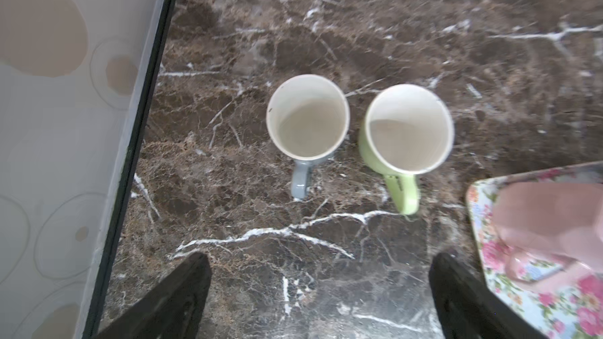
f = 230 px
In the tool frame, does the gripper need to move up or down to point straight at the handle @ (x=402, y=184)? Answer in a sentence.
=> In the gripper frame, the vertical direction toward the handle @ (x=402, y=184) is down.
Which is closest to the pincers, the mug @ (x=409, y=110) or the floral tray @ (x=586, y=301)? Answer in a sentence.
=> Relative to the fingertips, the closer of the mug @ (x=409, y=110) and the floral tray is the mug.
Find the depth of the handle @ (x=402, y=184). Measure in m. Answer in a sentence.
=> Looking through the camera, the handle @ (x=402, y=184) is about 0.217 m away.
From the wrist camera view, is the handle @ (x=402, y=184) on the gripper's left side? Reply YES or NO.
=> NO
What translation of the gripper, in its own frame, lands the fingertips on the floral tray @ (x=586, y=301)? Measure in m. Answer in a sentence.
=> The hand-frame displacement from the fingertips to the floral tray @ (x=586, y=301) is 0.322 m to the right, 0.198 m down and 0.094 m forward.
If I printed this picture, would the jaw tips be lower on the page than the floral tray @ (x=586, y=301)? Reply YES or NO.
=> NO.
